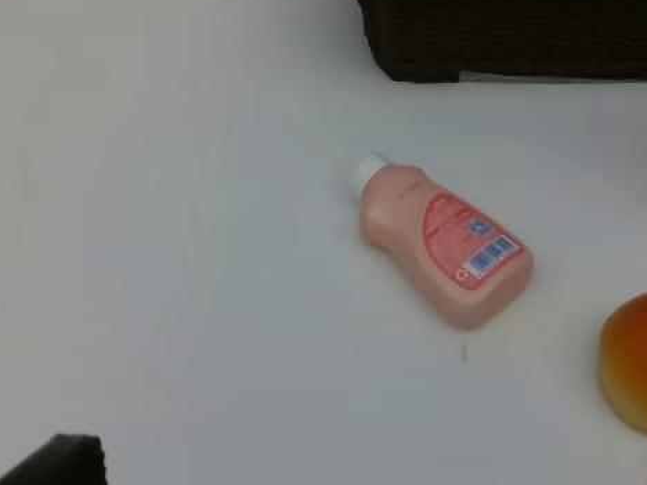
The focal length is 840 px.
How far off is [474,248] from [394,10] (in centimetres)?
15.6

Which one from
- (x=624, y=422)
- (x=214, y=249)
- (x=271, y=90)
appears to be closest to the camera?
(x=624, y=422)

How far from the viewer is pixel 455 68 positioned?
52.0cm

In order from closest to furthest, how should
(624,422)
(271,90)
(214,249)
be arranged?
(624,422)
(214,249)
(271,90)

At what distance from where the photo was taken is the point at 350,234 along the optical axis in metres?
0.459

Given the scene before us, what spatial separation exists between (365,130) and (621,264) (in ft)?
0.547

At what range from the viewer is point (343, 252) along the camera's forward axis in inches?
17.82

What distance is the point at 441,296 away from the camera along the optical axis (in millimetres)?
407

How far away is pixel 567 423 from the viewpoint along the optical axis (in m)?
0.390

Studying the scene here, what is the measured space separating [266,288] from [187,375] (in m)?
0.062

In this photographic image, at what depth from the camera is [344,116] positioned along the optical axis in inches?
20.22

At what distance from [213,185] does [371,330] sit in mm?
131

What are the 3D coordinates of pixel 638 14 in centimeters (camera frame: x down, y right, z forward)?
(-12.9, 17.7, 47.3)

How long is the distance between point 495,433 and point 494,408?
0.041 ft

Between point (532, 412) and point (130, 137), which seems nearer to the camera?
point (532, 412)

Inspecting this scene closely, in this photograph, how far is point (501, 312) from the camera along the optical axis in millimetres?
426

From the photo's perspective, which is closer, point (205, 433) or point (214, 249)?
point (205, 433)

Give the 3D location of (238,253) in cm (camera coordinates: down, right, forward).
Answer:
(0.6, -4.6, 45.4)

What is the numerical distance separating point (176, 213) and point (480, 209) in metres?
0.170

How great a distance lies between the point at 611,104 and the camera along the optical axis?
514mm

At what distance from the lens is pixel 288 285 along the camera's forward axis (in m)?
0.440

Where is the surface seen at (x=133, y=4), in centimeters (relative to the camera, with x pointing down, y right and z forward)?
(-16.2, -12.9, 58.1)
